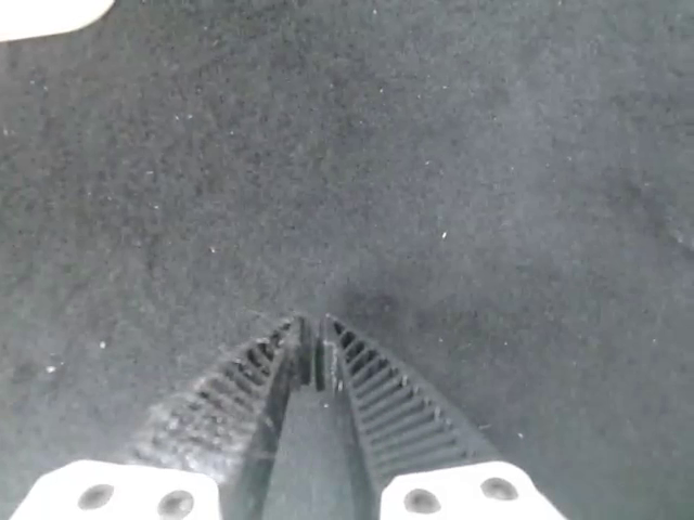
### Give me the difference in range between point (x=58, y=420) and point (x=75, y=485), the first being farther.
In this image, point (x=58, y=420) is behind point (x=75, y=485) by roughly 7.0 cm.

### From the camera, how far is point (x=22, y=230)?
Seen from the camera, point (x=22, y=230) lies at a depth of 14.7 cm.

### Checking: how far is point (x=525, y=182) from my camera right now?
Seen from the camera, point (x=525, y=182) lies at a depth of 14.4 cm.

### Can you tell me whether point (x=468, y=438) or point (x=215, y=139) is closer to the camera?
Checking point (x=468, y=438) against point (x=215, y=139), the one with less depth is point (x=468, y=438).

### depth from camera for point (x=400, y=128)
The depth of point (x=400, y=128) is 14.7 cm.

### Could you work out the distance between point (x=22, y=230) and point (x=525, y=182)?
Point (x=22, y=230) and point (x=525, y=182) are 14.9 cm apart.

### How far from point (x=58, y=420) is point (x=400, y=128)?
Between point (x=400, y=128) and point (x=58, y=420), the distance is 13.1 cm.

